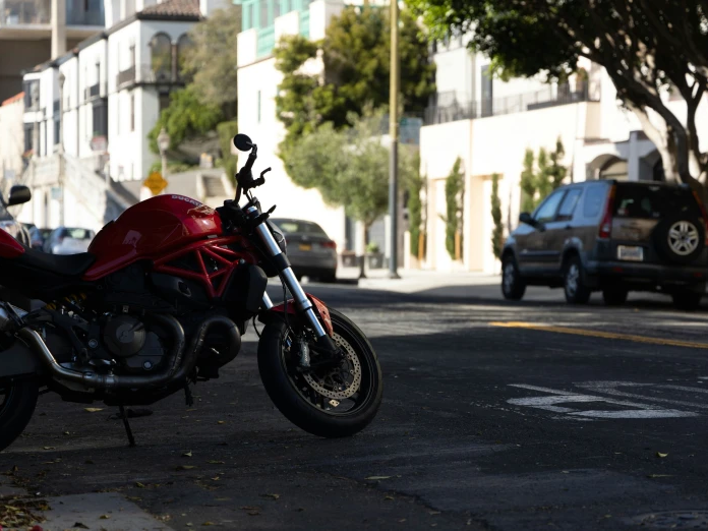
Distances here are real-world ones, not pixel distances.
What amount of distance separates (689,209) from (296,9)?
3998 centimetres

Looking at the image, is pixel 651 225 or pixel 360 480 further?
pixel 651 225

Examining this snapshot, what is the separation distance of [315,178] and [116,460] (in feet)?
145

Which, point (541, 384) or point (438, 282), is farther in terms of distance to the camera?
point (438, 282)

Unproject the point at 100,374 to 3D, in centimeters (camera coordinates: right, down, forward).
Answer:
(-125, 54, 783)

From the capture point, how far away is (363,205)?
49125mm

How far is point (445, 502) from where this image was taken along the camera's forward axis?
652 centimetres

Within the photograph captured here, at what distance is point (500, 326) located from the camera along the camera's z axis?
57.0 ft

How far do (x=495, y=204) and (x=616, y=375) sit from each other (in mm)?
31203

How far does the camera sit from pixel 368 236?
52810mm

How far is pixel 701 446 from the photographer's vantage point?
7884 mm

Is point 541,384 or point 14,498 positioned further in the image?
point 541,384

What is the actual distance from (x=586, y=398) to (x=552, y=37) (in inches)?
745

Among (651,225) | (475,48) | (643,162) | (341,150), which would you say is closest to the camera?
(651,225)

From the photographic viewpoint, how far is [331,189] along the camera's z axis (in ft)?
169

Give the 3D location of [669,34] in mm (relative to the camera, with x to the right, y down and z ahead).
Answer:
(4754, -3483, 23886)

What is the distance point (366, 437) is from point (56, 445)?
1641mm

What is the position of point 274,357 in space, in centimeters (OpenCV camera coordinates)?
(-41, 47, 820)

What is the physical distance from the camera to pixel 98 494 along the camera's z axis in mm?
6817

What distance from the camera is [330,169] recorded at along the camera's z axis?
50.6 metres

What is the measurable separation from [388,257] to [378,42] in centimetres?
853

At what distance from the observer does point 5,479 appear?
286 inches

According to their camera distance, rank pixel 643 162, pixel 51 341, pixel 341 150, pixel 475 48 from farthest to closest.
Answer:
1. pixel 341 150
2. pixel 643 162
3. pixel 475 48
4. pixel 51 341
